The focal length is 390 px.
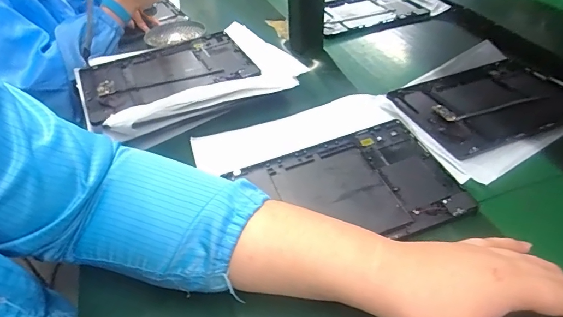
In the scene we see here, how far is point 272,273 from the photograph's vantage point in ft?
0.995

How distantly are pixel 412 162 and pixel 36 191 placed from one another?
0.367m

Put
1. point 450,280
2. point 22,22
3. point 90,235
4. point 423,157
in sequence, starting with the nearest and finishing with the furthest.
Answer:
point 450,280, point 90,235, point 423,157, point 22,22

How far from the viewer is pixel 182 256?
313 mm

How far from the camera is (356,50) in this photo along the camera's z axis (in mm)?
677

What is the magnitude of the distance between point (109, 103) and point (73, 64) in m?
0.147

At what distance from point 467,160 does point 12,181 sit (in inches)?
17.58

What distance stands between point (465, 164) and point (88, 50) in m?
0.568

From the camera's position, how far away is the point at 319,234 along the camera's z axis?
299 mm

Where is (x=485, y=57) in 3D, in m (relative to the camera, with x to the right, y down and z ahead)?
(0.331, -0.165, 0.629)

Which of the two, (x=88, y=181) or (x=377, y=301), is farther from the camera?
(x=88, y=181)

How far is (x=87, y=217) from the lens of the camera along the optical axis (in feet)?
1.102

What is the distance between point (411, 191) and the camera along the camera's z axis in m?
0.410

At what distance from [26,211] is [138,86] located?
0.295 meters

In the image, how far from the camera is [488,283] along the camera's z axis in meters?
0.271

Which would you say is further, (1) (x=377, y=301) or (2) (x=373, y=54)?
(2) (x=373, y=54)

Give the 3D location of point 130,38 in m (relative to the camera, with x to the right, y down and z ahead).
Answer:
(-0.303, -0.241, 0.774)

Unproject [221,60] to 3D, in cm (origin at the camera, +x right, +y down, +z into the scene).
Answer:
(-9.0, -14.8, 58.5)

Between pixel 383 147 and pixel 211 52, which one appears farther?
pixel 211 52

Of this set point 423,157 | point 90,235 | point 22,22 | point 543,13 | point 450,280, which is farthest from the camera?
point 543,13

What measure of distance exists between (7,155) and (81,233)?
0.093m

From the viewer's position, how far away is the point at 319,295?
30.1 centimetres

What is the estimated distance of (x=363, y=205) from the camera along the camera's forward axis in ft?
1.336
